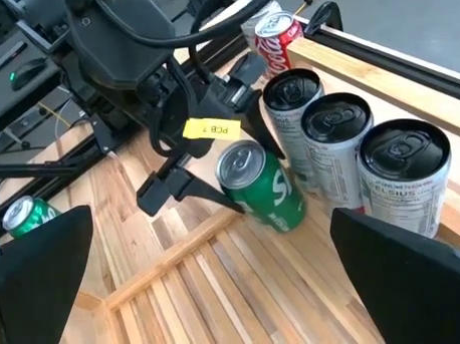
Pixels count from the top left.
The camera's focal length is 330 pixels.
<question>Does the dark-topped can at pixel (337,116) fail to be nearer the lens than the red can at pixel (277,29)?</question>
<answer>No</answer>
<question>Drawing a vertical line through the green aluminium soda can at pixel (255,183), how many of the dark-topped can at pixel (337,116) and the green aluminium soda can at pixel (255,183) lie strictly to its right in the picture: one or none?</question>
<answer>One</answer>
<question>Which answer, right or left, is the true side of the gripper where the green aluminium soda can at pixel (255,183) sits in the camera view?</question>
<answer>Right</answer>
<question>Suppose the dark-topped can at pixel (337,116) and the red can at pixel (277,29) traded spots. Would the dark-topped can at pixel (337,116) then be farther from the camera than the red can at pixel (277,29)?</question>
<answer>Yes</answer>
